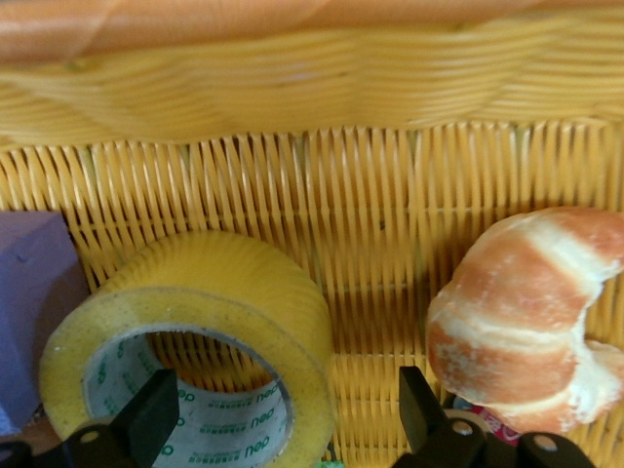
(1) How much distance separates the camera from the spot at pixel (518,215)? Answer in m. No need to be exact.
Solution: 0.14 meters
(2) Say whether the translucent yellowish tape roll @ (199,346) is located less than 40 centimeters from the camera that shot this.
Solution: Yes
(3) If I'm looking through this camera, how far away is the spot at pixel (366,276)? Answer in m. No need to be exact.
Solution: 0.17 meters
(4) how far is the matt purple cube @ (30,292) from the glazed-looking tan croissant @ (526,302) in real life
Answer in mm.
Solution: 183 millimeters
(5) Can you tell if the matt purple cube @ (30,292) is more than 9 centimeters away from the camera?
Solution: Yes
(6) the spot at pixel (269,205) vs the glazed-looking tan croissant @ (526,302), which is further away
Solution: The spot at pixel (269,205)
